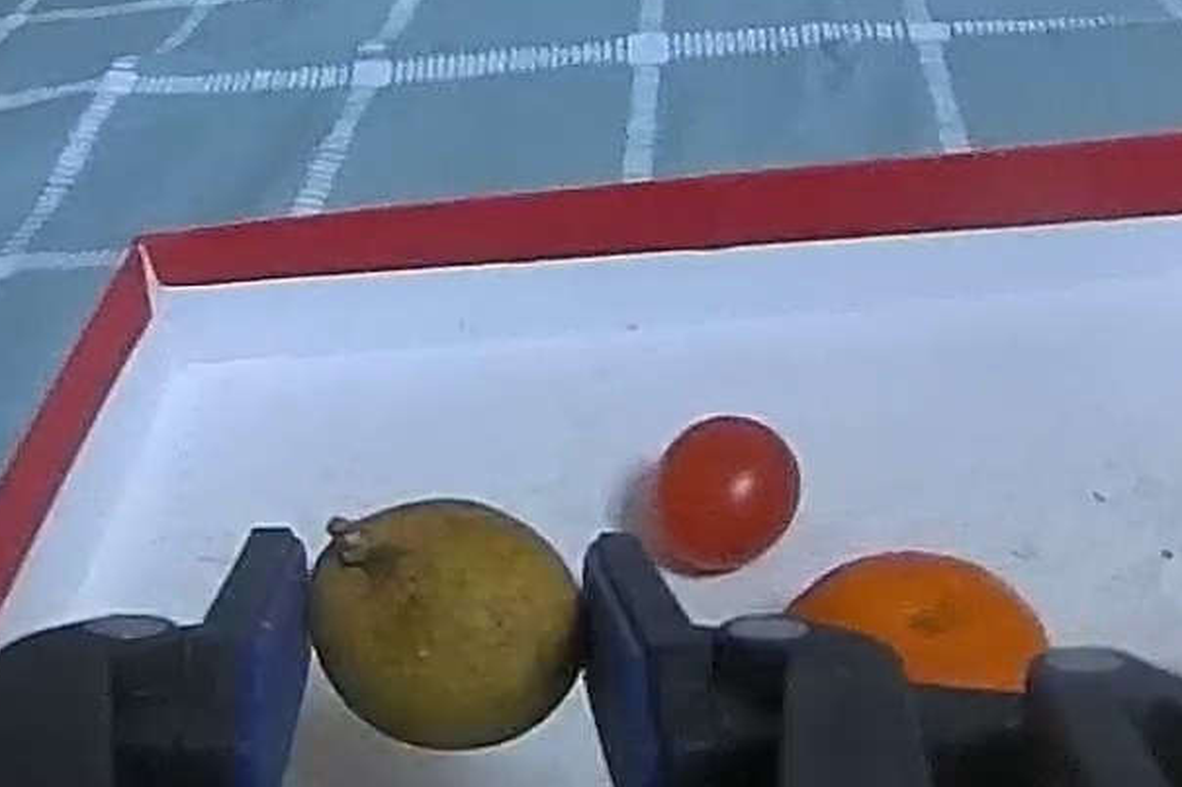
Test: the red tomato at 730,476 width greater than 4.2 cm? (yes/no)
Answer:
No
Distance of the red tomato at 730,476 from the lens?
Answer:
Roughly 24.9 cm from the viewpoint.
